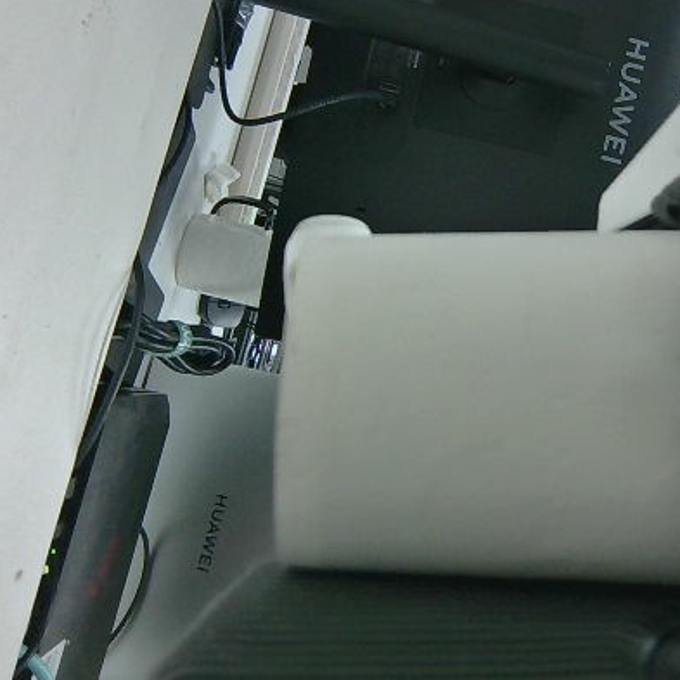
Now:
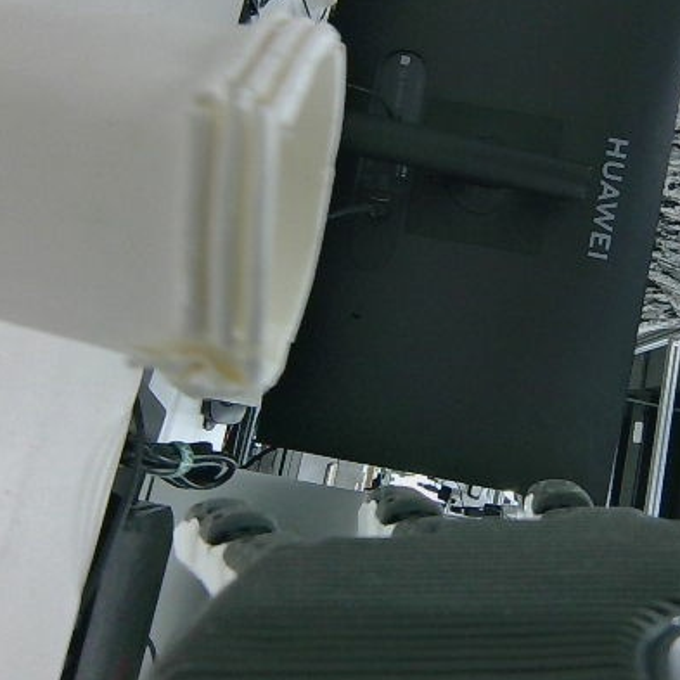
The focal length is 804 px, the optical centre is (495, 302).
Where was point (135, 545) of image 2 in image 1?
[131, 424]
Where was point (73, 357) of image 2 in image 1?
[74, 186]
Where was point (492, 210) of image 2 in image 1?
[505, 106]
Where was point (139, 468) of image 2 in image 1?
[135, 340]
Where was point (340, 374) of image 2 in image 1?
hidden
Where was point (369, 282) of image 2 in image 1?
[376, 176]
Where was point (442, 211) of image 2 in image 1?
[453, 106]
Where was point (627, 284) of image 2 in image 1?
hidden
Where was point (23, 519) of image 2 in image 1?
[19, 347]
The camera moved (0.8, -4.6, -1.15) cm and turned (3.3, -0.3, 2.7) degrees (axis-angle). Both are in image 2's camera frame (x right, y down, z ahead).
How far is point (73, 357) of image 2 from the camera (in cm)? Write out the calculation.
In image 1: (74, 186)
Lens distortion: small
Corrected for the turn = (74, 186) rotated by (-3.3, 0.3, -2.7) degrees = (78, 253)
Disparity in y = 253 - 357 = -104 px
Pixels from centre = 253 - 302 = -49 px
Depth = (focal length * move down - pixels from centre * move ahead) / disparity = (804 * (-4.6) - (-49) * (-1.15)) / (-104) = (-3698.4 - 56.35) / (-104) = -3754.75 / (-104) = 36.1 cm
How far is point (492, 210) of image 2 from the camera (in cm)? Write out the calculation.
In image 1: (505, 106)
Lens distortion: small
Corrected for the turn = (505, 106) rotated by (-3.3, 0.3, -2.7) degrees = (501, 154)
Disparity in y = 154 - 210 = -56 px
Pixels from centre = 154 - 302 = -148 px
Depth = (focal length * move down - pixels from centre * move ahead) / disparity = (804 * (-4.6) - (-148) * (-1.15)) / (-56) = (-3698.4 - 170.2) / (-56) = -3868.6 / (-56) = 69.1 cm
